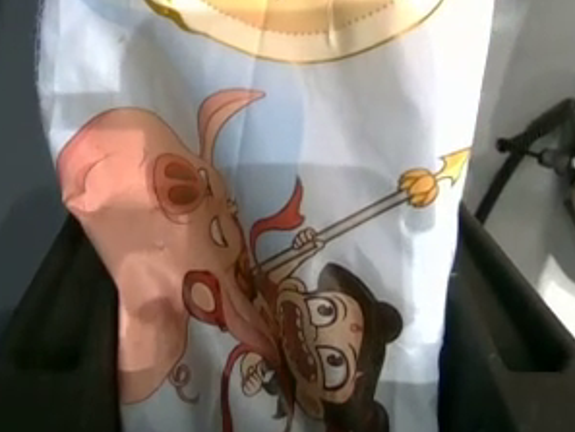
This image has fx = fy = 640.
Q1. Find the distance between pixel (x=525, y=82) and the camera. Give it in mm.
A1. Approximately 1138 millimetres

Q2. Depth estimate for pixel (x=543, y=258), please. Give it in mm.
A2. Approximately 1133 millimetres

Q3. depth from camera for pixel (x=574, y=307)
Give it in mm.
A3. Approximately 1127 millimetres

Q4. Can you tell how far pixel (x=521, y=39) is from the camera? Give it in mm.
A4. Approximately 1144 millimetres

Q5. how far between pixel (x=525, y=82) and pixel (x=543, y=258)
Give it in mm.
A5. Approximately 304 millimetres

Q6. So how far is pixel (x=574, y=307) from pixel (x=521, y=39)? Give it in mm.
A6. Approximately 466 millimetres

